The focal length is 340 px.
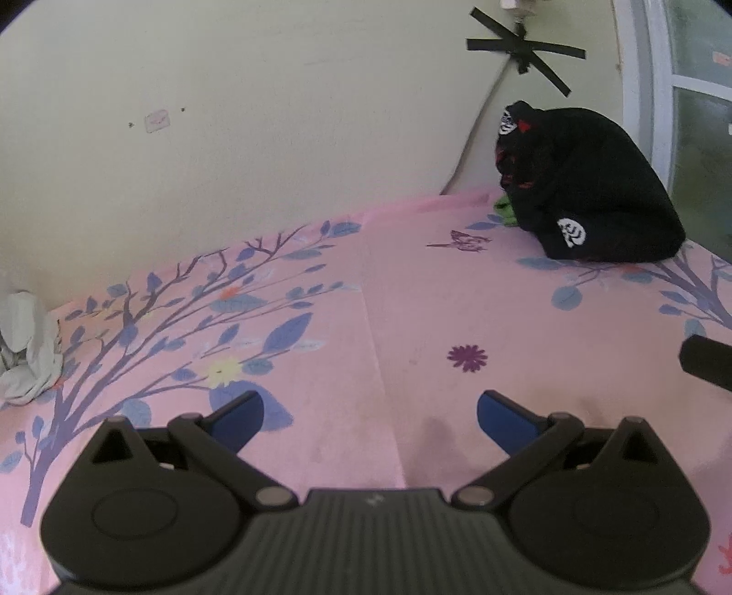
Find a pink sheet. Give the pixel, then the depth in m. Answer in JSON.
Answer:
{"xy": [412, 301], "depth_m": 0.314}

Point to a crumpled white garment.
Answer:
[24,347]

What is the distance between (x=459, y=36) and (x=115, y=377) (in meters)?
0.622

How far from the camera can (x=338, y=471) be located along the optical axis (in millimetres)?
179

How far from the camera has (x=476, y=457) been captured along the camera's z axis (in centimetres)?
17.6

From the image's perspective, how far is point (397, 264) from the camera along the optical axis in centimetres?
37.8

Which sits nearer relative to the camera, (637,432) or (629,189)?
(637,432)

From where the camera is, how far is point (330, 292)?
13.58 inches

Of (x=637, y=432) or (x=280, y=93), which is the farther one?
(x=280, y=93)

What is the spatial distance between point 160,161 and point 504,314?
0.472 meters

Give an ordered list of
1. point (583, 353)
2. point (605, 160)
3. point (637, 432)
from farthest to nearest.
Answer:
1. point (605, 160)
2. point (583, 353)
3. point (637, 432)

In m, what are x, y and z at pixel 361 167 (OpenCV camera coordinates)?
(-0.019, -0.213, 0.465)

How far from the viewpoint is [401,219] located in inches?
19.56

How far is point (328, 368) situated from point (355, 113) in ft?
1.182

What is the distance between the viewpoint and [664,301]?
10.34 inches

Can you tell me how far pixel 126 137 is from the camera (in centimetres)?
33.8

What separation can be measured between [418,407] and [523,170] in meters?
0.341

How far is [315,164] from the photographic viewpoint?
44.6 cm

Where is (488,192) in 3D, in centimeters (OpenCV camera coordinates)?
(18.3, -19.8, 50.7)

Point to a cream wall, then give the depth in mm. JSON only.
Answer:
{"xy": [273, 113], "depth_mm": 390}
